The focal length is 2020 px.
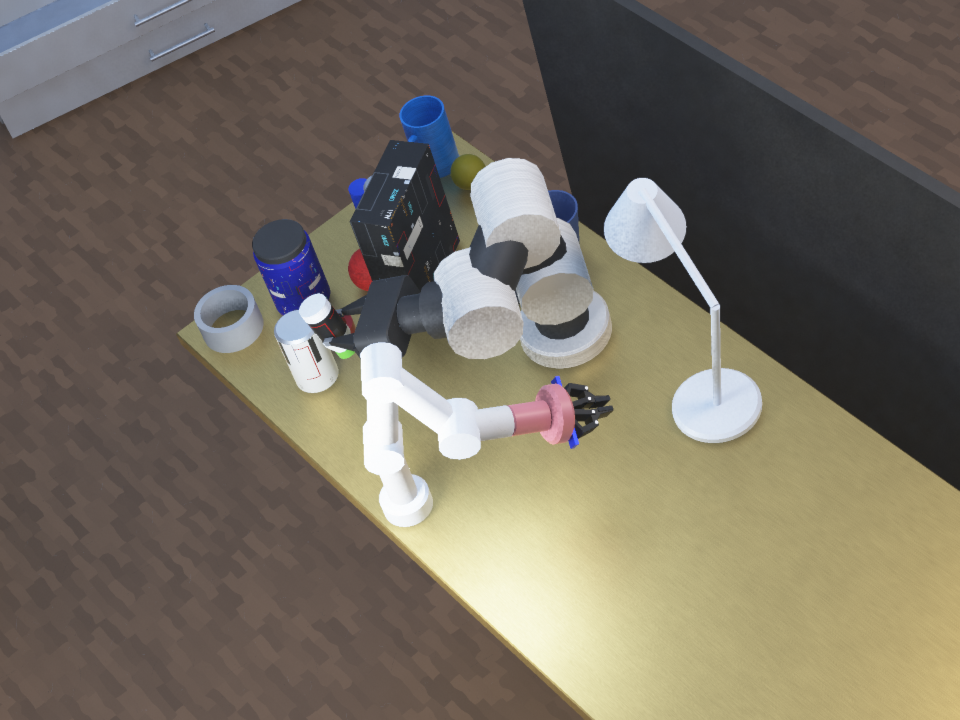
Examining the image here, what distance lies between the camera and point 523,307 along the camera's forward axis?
2818 mm

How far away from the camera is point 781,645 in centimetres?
256.0

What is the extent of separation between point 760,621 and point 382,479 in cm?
54.6

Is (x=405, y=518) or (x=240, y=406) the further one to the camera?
(x=240, y=406)

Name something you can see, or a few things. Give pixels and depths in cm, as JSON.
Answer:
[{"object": "can", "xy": [305, 354], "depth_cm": 292.0}, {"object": "mug", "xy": [430, 129], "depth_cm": 314.3}]

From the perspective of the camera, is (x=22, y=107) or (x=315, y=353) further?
(x=22, y=107)

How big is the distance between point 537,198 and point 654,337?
1.077ft

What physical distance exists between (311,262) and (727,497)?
74.1cm

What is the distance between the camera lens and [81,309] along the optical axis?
13.812ft

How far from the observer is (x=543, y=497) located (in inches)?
109.60

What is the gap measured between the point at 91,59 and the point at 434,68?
0.781m

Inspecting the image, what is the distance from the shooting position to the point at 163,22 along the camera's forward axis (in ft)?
14.883

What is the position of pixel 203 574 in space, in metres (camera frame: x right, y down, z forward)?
(-0.508, 0.394, 3.708)

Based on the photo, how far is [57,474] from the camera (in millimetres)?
3936

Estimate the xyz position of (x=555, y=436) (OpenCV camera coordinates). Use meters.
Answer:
(0.098, 0.100, 2.627)

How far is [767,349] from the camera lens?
3.359m

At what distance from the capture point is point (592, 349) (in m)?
2.904

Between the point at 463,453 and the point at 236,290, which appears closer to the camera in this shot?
the point at 463,453
